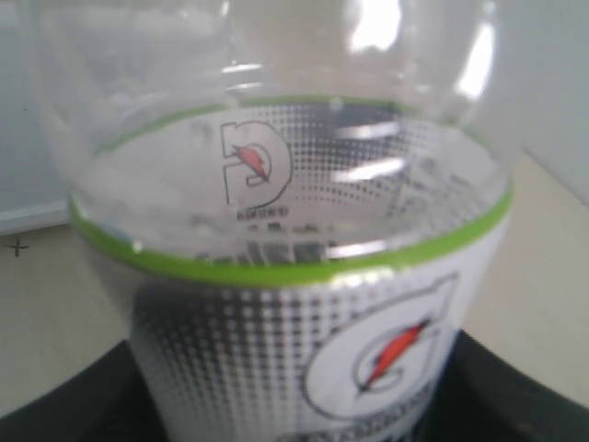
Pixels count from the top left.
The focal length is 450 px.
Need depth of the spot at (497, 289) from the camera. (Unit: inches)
11.2 in.
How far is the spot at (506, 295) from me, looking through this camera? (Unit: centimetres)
28.4 cm.
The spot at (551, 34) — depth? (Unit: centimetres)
36.0 cm.
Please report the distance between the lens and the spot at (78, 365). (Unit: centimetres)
18.1 cm.
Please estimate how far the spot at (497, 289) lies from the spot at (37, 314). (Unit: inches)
9.9 in.
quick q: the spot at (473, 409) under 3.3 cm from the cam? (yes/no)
No.
